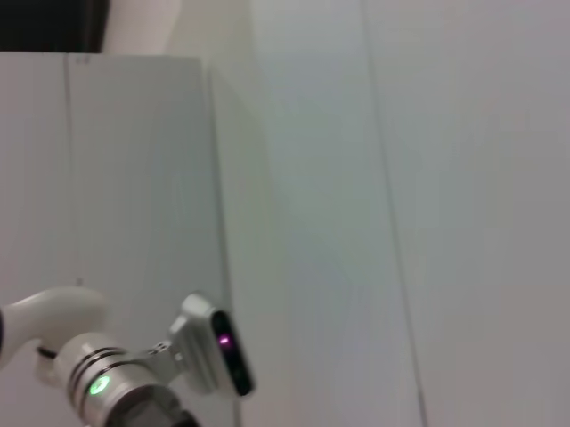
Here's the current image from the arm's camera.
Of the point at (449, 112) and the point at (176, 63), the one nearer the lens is the point at (449, 112).
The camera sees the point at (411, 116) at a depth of 70.6 centimeters.
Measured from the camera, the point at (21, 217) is 137.0 centimeters away.
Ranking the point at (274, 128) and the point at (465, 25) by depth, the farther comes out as the point at (274, 128).
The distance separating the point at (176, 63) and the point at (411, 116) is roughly 100.5 centimeters.
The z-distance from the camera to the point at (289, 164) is 101.2 centimeters.
